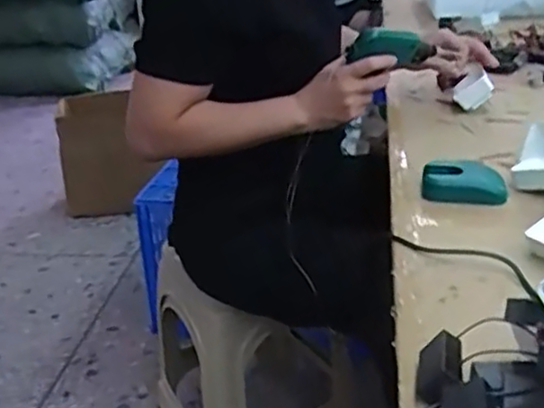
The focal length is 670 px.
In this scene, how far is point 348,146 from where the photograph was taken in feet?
5.177

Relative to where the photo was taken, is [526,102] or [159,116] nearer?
[159,116]

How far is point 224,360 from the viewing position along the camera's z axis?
1255mm

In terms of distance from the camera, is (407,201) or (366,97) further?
(366,97)

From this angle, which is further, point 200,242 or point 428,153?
point 200,242

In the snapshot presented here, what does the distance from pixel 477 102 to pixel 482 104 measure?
0.071 ft

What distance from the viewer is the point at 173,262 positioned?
49.41 inches

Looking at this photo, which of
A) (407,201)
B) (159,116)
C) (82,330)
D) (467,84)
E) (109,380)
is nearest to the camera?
(407,201)

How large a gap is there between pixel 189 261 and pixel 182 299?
0.733ft

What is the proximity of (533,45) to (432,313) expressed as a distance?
0.861 meters

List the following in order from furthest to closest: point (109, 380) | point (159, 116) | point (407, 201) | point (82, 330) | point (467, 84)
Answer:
point (82, 330), point (109, 380), point (467, 84), point (159, 116), point (407, 201)

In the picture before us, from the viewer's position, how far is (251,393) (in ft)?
5.679

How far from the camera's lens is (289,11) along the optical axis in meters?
1.103

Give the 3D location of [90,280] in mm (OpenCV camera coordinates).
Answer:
(-596, 252, 2178)

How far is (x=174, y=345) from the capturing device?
5.153ft

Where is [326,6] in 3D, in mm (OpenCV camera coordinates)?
(88, -318, 1079)

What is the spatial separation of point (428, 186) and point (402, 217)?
2.52 inches

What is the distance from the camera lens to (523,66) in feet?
3.918

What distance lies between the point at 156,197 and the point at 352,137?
1.813 ft

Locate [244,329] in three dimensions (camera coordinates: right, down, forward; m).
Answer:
(-0.050, 0.226, 1.202)

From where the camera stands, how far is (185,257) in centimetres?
107.3

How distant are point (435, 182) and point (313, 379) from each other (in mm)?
1084

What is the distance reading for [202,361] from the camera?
1.279 metres
